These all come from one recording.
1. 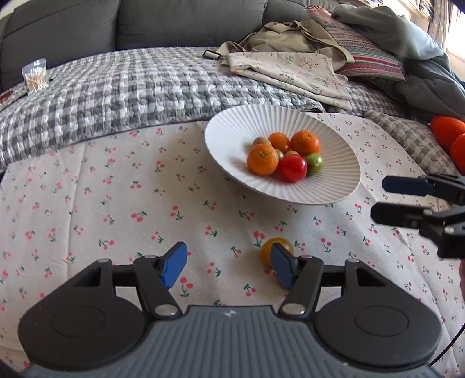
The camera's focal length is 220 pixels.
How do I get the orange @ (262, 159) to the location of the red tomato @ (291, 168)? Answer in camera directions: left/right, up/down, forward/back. Right by 3.6 centimetres; down by 0.9 centimetres; forward by 0.9 centimetres
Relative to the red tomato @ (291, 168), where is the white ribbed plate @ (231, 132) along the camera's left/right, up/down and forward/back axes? Left by 6.9 centimetres; up by 5.8 centimetres; forward by 5.2 centimetres
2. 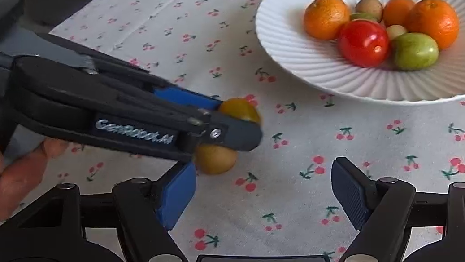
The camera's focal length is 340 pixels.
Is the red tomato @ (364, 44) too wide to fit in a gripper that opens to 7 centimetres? No
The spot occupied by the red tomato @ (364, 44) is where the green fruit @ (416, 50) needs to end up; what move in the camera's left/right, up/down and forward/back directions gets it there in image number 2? Left by 3.6 centimetres; up by 0.4 centimetres; forward by 1.0 centimetres
